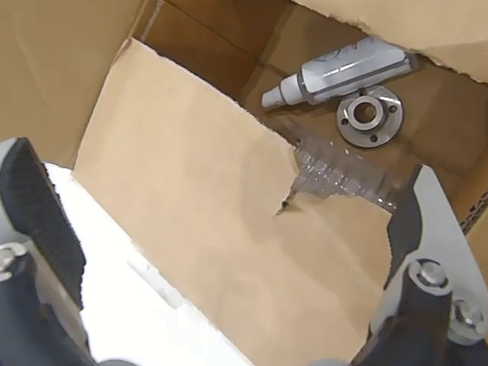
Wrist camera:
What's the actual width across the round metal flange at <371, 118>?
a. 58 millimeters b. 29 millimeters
a
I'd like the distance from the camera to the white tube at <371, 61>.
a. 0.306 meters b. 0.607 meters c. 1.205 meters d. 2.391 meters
a
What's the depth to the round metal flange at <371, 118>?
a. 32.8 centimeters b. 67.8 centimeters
a
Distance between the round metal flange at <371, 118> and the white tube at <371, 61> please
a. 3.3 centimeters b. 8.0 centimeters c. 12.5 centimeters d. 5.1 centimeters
d
